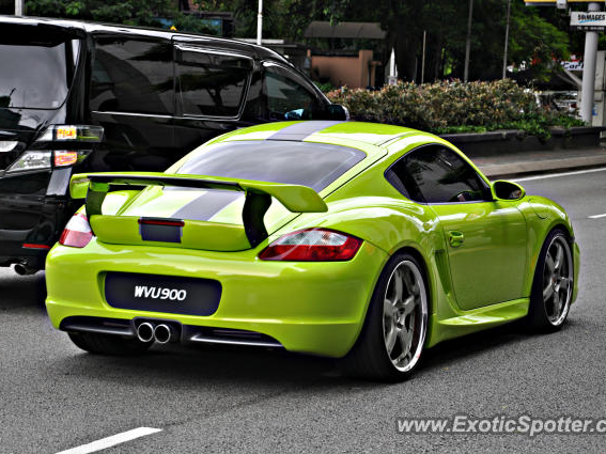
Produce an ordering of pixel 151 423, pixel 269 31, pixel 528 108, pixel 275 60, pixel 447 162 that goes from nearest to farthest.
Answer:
1. pixel 151 423
2. pixel 447 162
3. pixel 275 60
4. pixel 528 108
5. pixel 269 31

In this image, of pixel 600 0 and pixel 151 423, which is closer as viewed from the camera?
pixel 151 423

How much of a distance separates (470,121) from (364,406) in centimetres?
2203

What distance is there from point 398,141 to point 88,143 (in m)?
2.62

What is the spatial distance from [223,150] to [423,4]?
5288 centimetres

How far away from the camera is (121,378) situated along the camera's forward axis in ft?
20.6

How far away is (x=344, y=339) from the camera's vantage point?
5.81 meters

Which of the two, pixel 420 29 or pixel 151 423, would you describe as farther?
pixel 420 29

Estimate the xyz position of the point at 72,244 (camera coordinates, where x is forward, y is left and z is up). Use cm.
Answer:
(626, 121, -9)

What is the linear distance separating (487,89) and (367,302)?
23.1m

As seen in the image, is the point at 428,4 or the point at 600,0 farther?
the point at 428,4

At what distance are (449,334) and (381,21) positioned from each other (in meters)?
52.7

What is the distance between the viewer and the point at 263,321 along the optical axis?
5.69 meters

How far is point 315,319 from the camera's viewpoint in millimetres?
5715

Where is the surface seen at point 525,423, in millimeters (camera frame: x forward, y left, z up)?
(5496, -1030, -911)

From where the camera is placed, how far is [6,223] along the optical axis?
322 inches

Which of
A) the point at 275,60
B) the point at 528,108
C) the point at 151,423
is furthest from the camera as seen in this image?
the point at 528,108

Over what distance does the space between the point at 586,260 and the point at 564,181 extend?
11213 millimetres

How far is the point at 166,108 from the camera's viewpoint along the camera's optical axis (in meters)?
9.41

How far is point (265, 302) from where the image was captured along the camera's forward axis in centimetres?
569

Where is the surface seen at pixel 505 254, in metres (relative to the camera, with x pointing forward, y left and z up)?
(7.29, -1.24, -0.17)

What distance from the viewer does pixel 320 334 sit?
5.75 meters

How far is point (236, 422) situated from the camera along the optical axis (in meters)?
5.38
